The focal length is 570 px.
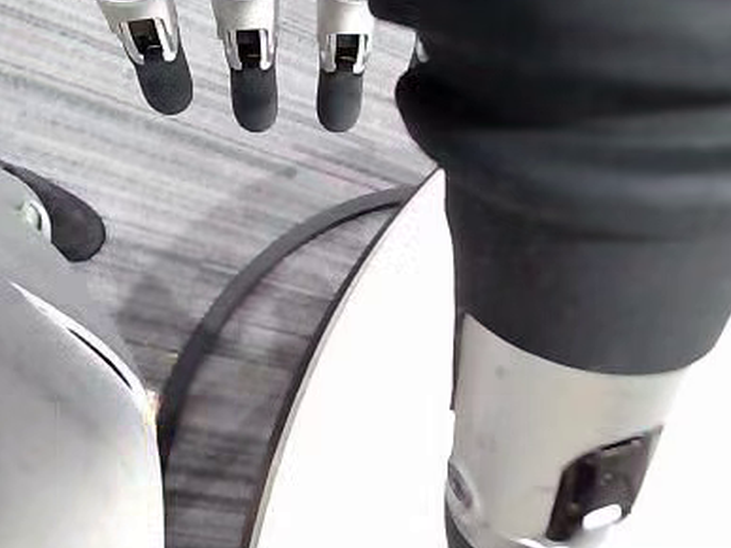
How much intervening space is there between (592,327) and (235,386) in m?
0.57

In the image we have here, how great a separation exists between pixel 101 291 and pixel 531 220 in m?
0.58

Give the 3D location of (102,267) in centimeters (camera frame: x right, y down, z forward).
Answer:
(-26.9, -0.7, 56.5)

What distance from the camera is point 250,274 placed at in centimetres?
61.6

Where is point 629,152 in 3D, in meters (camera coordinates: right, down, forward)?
(0.024, -0.011, 0.055)

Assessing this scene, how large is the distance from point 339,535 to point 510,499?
22.1 centimetres

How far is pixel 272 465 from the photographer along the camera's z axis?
0.27m

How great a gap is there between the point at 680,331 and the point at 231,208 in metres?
0.59

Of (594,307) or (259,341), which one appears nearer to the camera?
(594,307)

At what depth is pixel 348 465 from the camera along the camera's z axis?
0.29 m

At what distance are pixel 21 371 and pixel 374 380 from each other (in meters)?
0.18

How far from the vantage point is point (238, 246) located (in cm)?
61.9

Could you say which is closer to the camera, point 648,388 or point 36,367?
point 648,388

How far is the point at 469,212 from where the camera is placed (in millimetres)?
69

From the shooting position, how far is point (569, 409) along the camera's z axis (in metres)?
0.07

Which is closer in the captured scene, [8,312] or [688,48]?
[688,48]

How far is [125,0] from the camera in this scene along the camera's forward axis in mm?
128

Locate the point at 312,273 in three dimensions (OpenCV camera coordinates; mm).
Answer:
(-62, -1, 652)

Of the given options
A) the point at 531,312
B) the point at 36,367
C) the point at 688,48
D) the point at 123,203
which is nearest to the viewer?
the point at 688,48

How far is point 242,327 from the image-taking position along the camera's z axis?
2.019ft

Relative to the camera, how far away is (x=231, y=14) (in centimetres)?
15.2

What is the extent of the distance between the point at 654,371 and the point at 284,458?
0.743 feet

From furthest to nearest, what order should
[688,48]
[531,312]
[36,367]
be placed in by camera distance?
[36,367] → [531,312] → [688,48]
